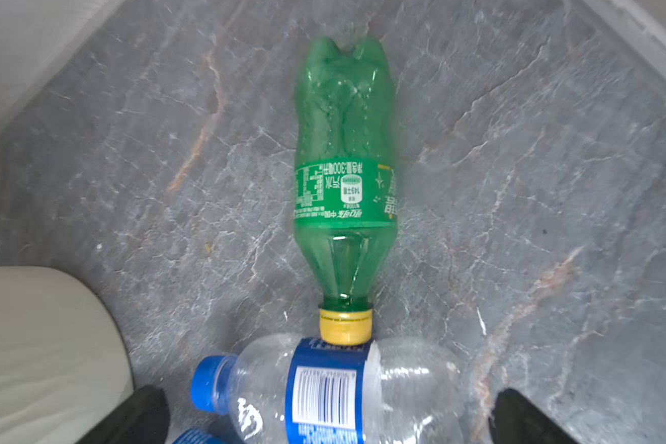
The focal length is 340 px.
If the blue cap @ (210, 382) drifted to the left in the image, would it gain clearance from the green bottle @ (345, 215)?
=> yes
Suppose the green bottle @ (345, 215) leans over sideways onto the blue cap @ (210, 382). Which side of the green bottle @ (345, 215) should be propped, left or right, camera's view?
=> left
